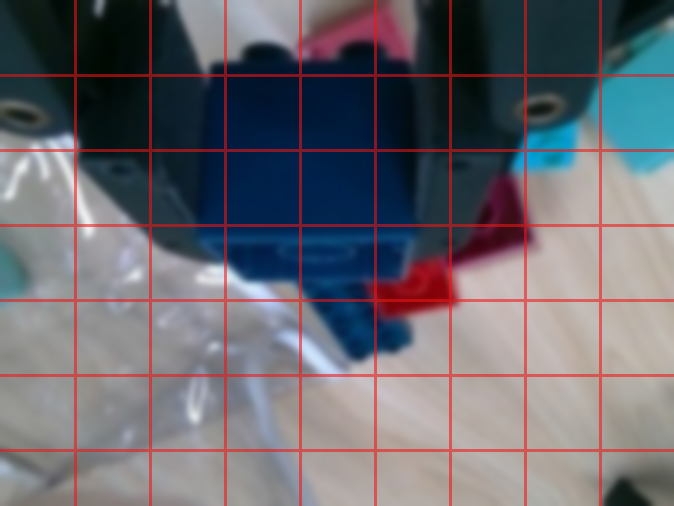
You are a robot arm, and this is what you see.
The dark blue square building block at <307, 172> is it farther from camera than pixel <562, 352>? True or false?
False.
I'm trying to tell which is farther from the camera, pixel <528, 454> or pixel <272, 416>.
pixel <528, 454>
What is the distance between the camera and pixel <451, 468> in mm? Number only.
348
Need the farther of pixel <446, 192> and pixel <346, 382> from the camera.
pixel <346, 382>
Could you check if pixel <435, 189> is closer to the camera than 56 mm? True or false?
False.
